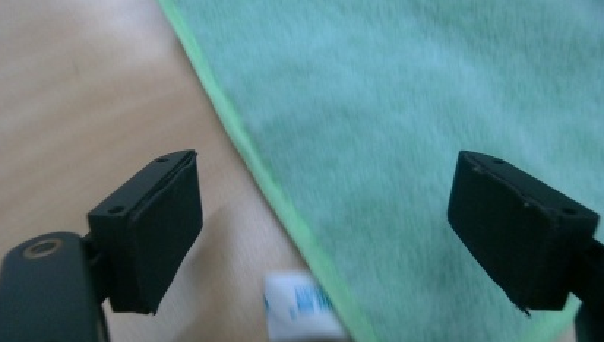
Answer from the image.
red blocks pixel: Not in this picture.
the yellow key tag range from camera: Not found.
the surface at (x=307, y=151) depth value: 13.1 centimetres.
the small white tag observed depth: 10.5 centimetres.
